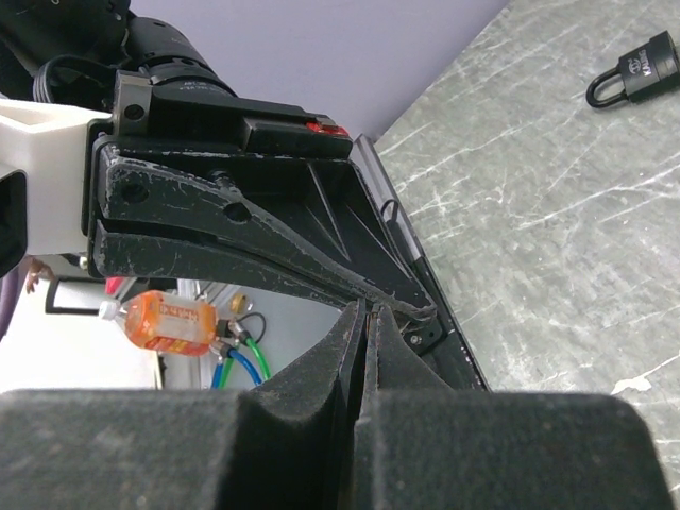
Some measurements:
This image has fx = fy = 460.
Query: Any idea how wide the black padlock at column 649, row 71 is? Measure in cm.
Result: I'd say 5.2 cm.
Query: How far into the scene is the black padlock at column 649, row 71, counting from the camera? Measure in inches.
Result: 17.5 in, roughly.
